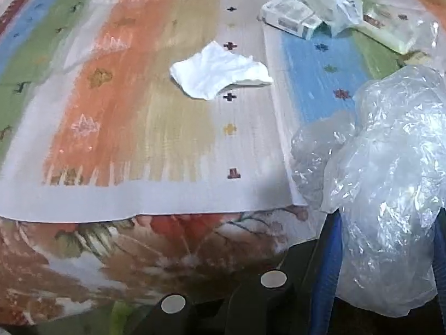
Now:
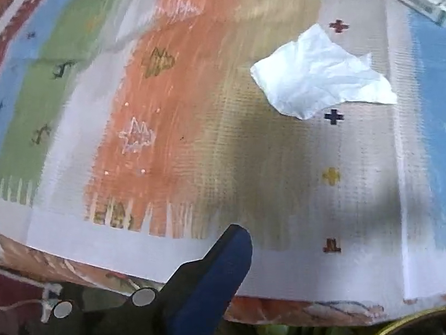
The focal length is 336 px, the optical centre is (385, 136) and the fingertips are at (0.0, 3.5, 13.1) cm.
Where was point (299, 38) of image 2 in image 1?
[202, 51]
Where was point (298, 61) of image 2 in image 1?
[202, 64]
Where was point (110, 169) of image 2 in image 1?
[64, 148]
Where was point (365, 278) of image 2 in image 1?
[262, 192]
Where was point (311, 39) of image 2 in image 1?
[210, 50]
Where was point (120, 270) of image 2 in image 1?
[70, 220]
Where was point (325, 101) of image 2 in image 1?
[222, 82]
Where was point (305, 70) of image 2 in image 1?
[207, 69]
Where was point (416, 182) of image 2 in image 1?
[292, 129]
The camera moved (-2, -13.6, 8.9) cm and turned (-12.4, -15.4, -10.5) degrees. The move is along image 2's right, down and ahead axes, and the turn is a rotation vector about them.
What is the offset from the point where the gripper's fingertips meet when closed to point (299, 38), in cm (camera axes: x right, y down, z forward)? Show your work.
Match in image 1: (202, 51)
Lens distortion: too large to triangulate
Estimated depth ≈ 30.5 cm
Right of the camera ≈ -8.3 cm
Down from the camera ≈ -9.4 cm
From the fingertips = (right, down, depth) − fingertips = (-8.3, -9.4, 30.5) − (0.0, 3.5, 13.1) = (-8.3, -12.9, 17.4) cm
Would closing now pinch that exact spot? no
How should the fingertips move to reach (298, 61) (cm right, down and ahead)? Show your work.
Match in image 1: (202, 64)
Lens distortion: too large to triangulate
Estimated depth ≈ 29.4 cm
Right of the camera ≈ -8.0 cm
Down from the camera ≈ -6.9 cm
From the fingertips = (right, down, depth) − fingertips = (-8.0, -6.9, 29.4) − (0.0, 3.5, 13.1) = (-8.0, -10.4, 16.3) cm
Would closing now pinch that exact spot? no
